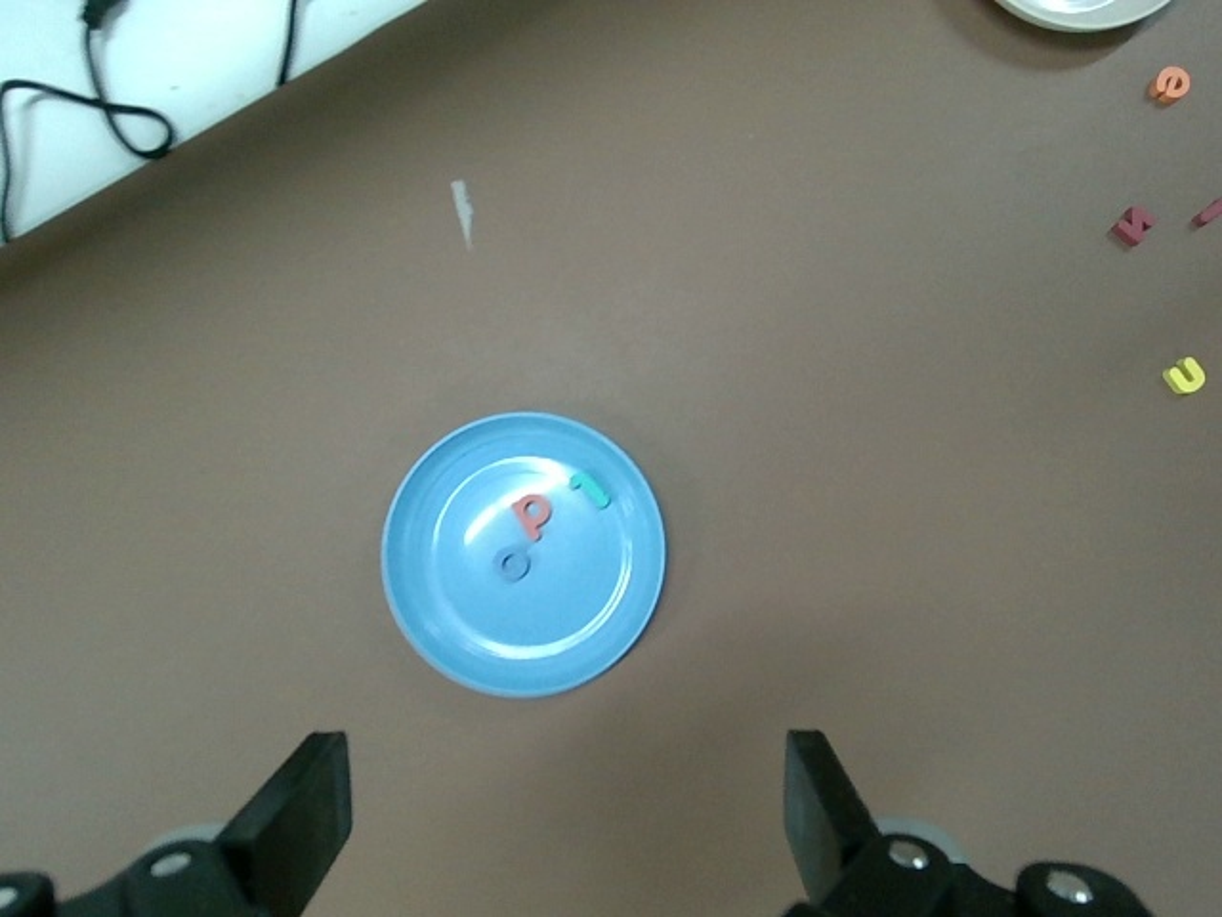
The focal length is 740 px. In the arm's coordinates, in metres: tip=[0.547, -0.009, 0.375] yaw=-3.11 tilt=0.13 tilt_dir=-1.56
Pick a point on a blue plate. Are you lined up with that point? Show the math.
Blue plate: at (524, 539)
Going straight down, the gripper lands at: (603, 576)
Error right in the image ~ -0.056 m
Error up in the image ~ 0.028 m
Image right, in the arm's axes = (cos(yaw), sin(yaw)) = (cos(-3.11), sin(-3.11)) = (-1.000, -0.032)
Image up, in the arm's axes = (-sin(yaw), cos(yaw)) = (0.032, -1.000)
Move = error right * image right + error up * image up = -0.056 * (-1.000, -0.032) + 0.028 * (0.032, -1.000) = (0.057, -0.026) m
New position = tip + move = (0.547, -0.009) + (0.057, -0.026) = (0.604, -0.035) m
Distance to move = sqrt(0.057**2 + (-0.026)**2) = 0.063 m
Lined up (within 0.02 m)? 0.063 >= 0.02, so no
